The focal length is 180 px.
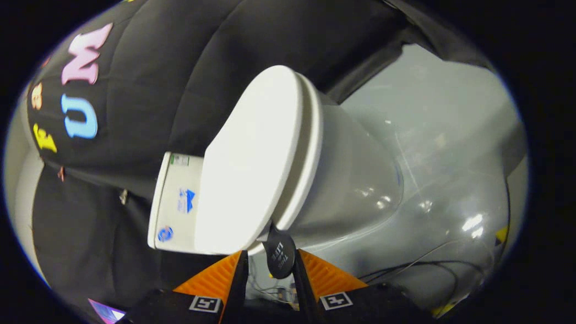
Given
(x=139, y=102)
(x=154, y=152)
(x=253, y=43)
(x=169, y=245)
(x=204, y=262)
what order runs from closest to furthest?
(x=169, y=245) → (x=253, y=43) → (x=139, y=102) → (x=154, y=152) → (x=204, y=262)

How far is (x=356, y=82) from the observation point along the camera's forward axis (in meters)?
0.569

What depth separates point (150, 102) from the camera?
541 millimetres

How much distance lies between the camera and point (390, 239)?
0.363 metres

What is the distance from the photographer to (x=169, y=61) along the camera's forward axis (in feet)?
1.372

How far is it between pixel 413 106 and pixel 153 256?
5.285 ft

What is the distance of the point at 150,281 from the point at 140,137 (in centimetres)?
111.4

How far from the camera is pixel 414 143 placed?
35.9cm

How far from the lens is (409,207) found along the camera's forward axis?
1.123 feet

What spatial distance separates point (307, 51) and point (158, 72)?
520mm

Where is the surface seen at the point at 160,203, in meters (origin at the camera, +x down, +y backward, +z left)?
(0.131, -0.417, 0.368)

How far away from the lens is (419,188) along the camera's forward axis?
1.087 ft

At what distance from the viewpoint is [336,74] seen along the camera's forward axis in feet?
1.917

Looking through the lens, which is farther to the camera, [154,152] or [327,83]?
[154,152]

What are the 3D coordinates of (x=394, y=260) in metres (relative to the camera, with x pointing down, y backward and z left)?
(0.270, -0.330, -0.278)

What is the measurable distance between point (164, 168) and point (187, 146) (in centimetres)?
38.4

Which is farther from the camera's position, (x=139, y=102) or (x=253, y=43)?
(x=139, y=102)
